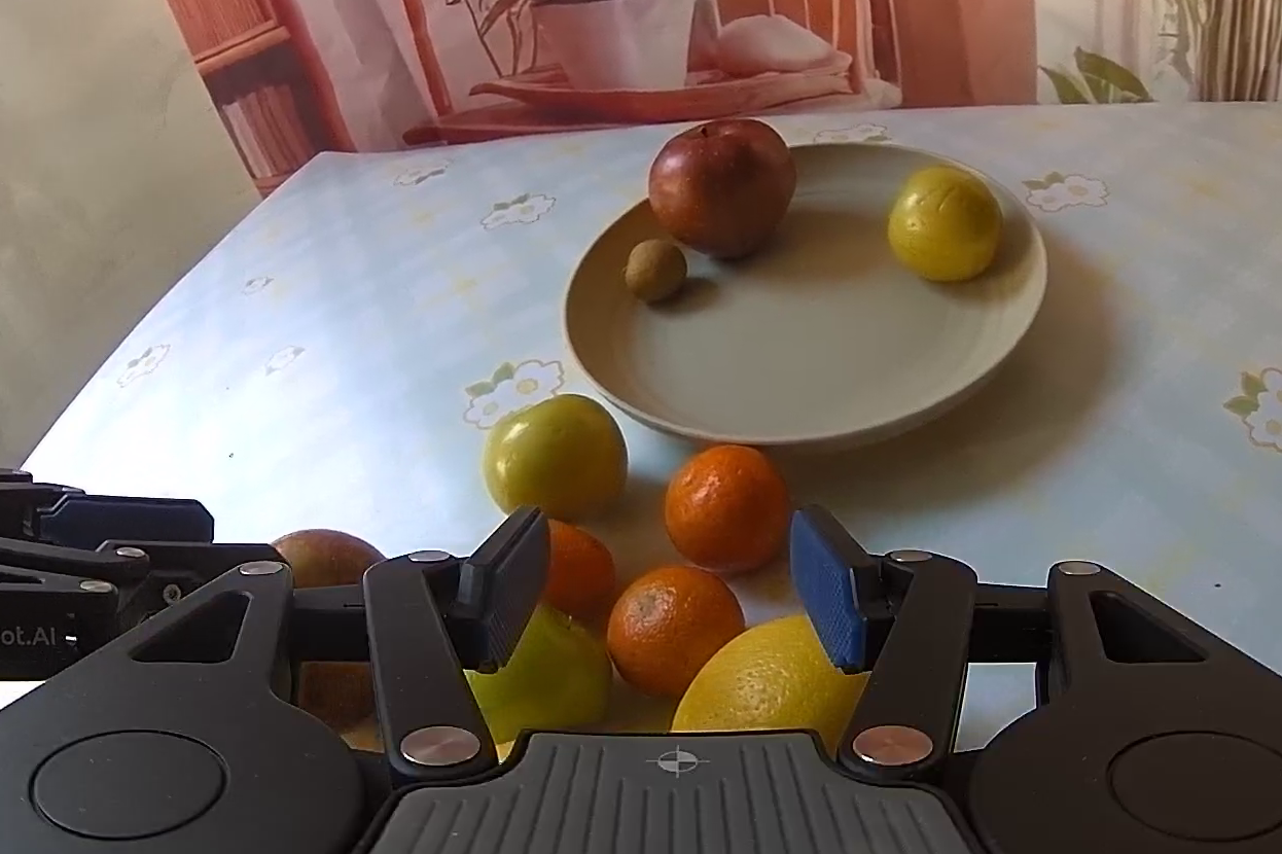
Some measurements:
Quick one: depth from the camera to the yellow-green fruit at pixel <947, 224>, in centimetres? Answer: 28.5 cm.
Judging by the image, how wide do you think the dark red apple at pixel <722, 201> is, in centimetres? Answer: I'd estimate 6.3 cm.
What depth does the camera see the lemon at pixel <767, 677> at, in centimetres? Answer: Roughly 14.2 cm.
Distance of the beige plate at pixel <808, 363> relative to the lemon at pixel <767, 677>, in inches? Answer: The distance is about 6.6 in.
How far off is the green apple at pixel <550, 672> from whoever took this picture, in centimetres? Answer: About 18.0 cm from the camera.
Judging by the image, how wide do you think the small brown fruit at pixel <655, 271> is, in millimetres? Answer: I'd estimate 29 mm.
